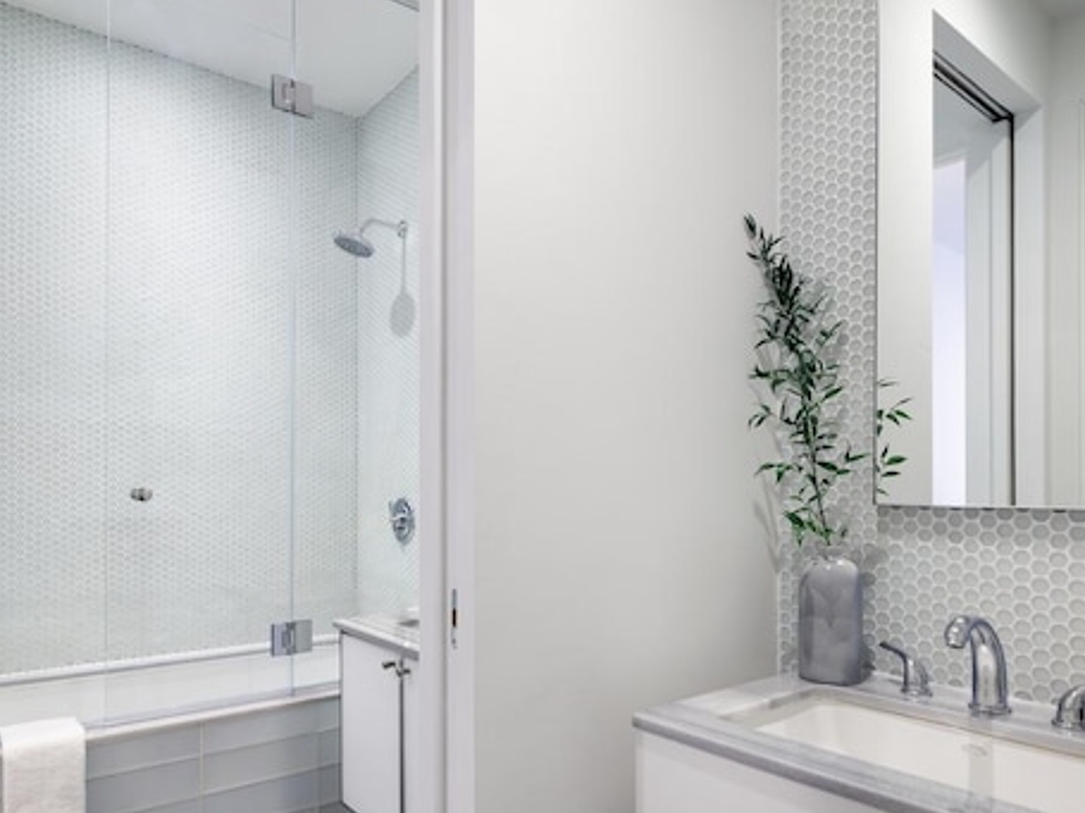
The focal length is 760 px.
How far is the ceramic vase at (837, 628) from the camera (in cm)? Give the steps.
Endpoints: (833, 555), (832, 685)
Real span ≈ 25.3 cm
Apparent span = √((833 − 832)² + (685 − 555)²) = 130 px
Distance from the camera = focal length × real span ÷ apparent span = 760 × 25.3 ÷ 130 = 147.9 cm
